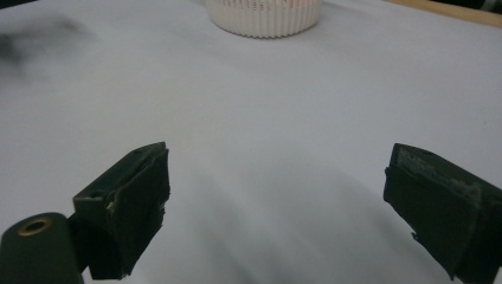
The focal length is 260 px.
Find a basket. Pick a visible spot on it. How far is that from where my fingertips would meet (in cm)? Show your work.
Where the fingertips would meet: at (271, 156), depth: about 11.2 cm
Basket: at (264, 14), depth: about 26.9 cm
Forward = object depth - fingertip depth = 26.9 - 11.2 = 15.7 cm
Right of the fingertips: about 0.6 cm
Down from the fingertips: about -14.0 cm
Straight-line distance = sqrt(forward^2 + right^2 + down^2) = sqrt(15.7^2 + 0.6^2 + (-14.0)^2) = 21.0 cm
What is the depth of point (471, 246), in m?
0.063
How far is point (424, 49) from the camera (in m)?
0.258
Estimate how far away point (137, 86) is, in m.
0.243
